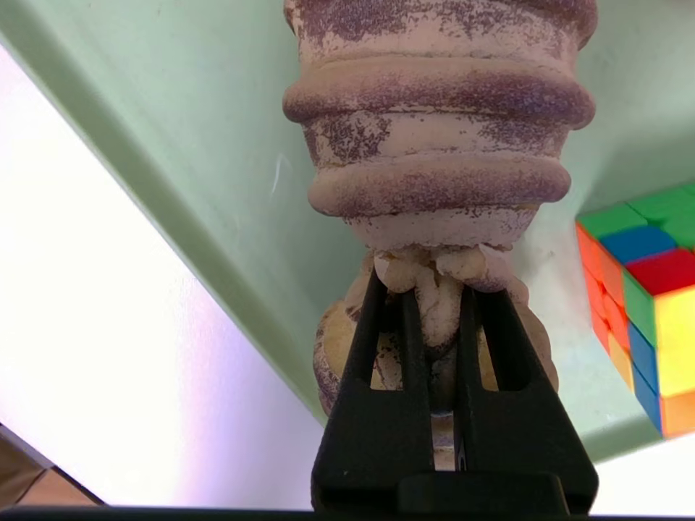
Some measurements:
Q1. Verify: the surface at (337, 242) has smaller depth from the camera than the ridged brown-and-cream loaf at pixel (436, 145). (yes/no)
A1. no

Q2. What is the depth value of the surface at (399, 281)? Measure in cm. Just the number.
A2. 9.0

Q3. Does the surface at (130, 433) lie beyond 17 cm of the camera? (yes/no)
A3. yes

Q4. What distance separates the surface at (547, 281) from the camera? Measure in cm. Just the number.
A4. 17.6

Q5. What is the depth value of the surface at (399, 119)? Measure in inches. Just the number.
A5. 2.9

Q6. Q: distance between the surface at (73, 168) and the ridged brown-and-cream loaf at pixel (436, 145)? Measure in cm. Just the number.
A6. 14.5

